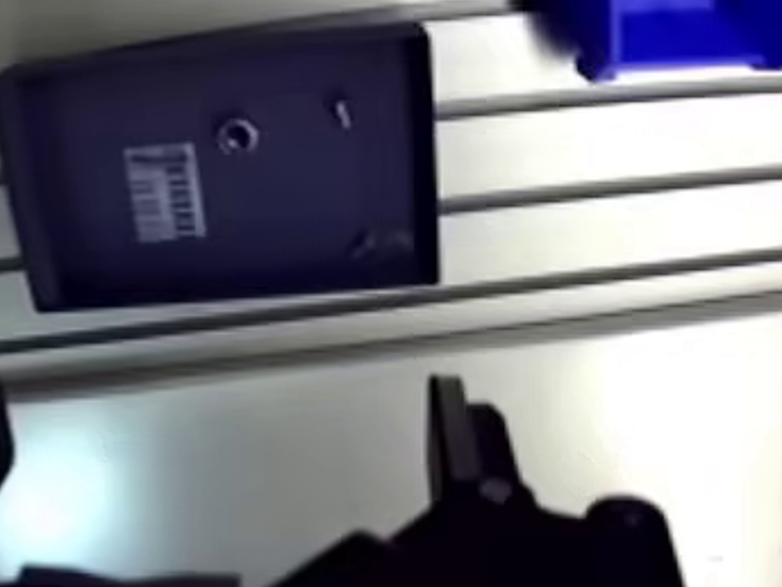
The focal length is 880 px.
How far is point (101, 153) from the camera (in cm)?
41.9
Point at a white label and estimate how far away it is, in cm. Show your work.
Pixel: (162, 164)
Edges: (159, 146), (172, 239)
Size in pixels = √((172 − 159)² + (239 − 146)²) = 94 px
True size ≈ 4.8 cm
Distance from the camera = focal length × true size / size in pixels = 880 × 4.8 / 94 = 44.9 cm
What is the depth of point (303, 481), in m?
0.51
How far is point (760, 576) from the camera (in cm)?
55.7
